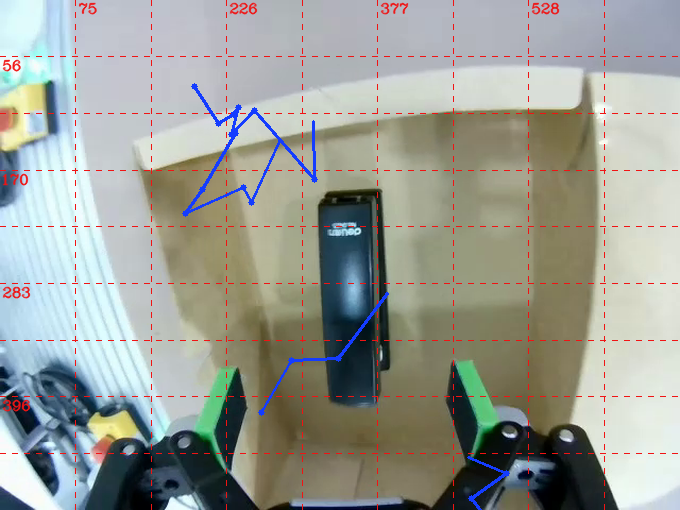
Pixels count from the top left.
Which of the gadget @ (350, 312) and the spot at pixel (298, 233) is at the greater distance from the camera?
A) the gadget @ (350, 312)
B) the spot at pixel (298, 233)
B
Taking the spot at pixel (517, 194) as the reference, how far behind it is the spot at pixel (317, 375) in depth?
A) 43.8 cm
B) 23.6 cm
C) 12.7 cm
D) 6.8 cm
D
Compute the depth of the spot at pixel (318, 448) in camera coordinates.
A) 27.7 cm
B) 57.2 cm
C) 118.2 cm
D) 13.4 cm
A
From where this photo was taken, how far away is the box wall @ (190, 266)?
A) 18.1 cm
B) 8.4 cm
A
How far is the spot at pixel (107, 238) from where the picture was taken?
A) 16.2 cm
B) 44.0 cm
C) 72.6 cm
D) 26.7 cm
D
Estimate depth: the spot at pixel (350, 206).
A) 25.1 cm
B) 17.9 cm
B
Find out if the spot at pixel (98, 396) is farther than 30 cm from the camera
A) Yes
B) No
A
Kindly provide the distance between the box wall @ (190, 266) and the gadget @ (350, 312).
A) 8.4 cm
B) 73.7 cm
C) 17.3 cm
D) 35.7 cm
A
